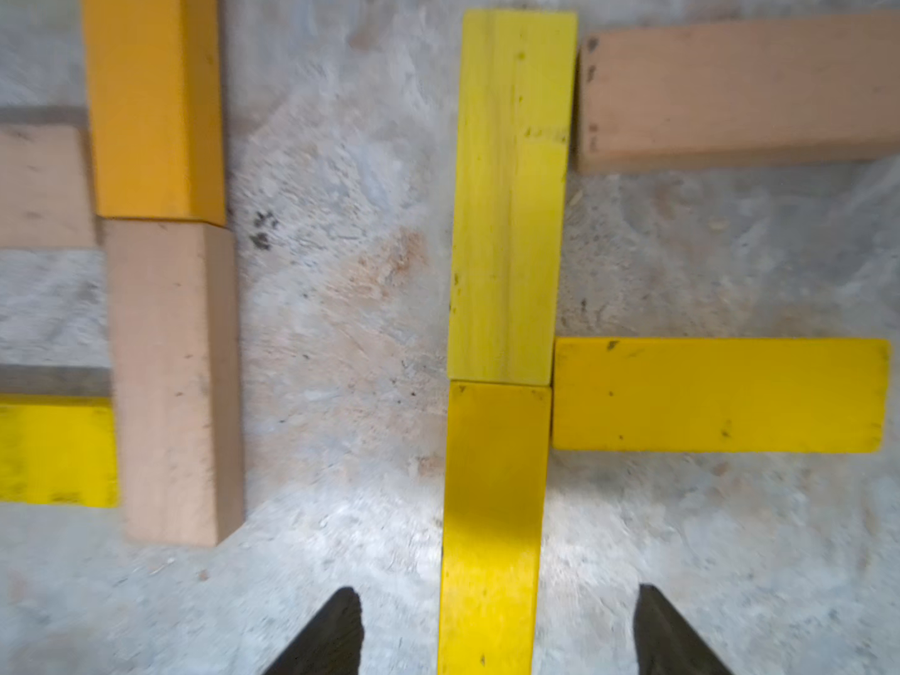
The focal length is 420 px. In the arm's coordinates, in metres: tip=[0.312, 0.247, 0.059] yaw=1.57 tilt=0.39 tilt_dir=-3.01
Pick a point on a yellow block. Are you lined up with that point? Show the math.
Yellow block: pixel (490, 539)
Where the gripper would land: (499, 537)
Error right in the picture: about -0.003 m
Error up in the picture: about -0.001 m
Picture right, in the arm's axes = (cos(yaw), sin(yaw)) = (cos(1.57), sin(1.57)) = (0.001, 1.000)
Picture up, in the arm's axes = (-sin(yaw), cos(yaw)) = (-1.000, 0.001)
Move = error right * picture right + error up * picture up = -0.003 * (0.001, 1.000) + (-0.001) * (-1.000, 0.001) = (0.001, -0.003) m
Target = tip + move = (0.312, 0.247) + (0.001, -0.003) = (0.313, 0.244) m
Length of the move = sqrt(0.001^2 + (-0.003)^2) = 0.003 m
Lined up (within 0.02 m)? 0.003 < 0.02, so yes
